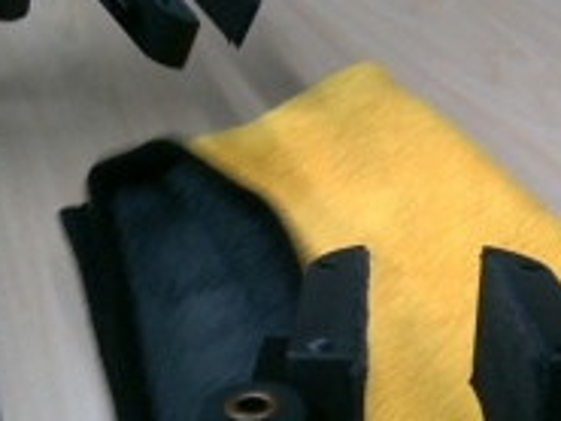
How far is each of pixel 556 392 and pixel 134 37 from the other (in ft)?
0.62

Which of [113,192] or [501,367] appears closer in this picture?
[501,367]

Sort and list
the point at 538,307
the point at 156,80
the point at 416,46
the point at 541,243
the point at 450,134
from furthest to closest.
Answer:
the point at 156,80 → the point at 416,46 → the point at 450,134 → the point at 541,243 → the point at 538,307

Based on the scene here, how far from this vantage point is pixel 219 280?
227 mm

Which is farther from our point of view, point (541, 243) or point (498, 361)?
point (541, 243)

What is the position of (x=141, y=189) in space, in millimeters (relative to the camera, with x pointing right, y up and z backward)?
(-54, 8, -271)

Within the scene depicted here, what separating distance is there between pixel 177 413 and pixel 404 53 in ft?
0.69

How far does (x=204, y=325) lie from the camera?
216 millimetres

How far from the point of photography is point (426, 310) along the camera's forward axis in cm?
20.9

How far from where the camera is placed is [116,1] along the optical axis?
0.713 ft

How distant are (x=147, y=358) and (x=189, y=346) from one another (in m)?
0.02

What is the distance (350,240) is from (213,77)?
0.15 metres

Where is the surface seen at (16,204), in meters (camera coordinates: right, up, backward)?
(-0.118, 0.002, -0.314)

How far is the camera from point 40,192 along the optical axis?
316 mm

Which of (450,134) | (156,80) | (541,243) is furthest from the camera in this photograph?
(156,80)

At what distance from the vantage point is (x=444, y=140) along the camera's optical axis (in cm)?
24.9

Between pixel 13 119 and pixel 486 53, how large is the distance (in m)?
0.25

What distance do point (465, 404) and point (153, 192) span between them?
14.8cm

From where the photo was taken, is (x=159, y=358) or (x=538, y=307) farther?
(x=159, y=358)

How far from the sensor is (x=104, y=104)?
358 millimetres

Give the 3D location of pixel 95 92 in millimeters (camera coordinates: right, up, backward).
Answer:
(-97, 62, -368)

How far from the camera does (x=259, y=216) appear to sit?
23.7 centimetres

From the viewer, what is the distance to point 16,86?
1.291 ft
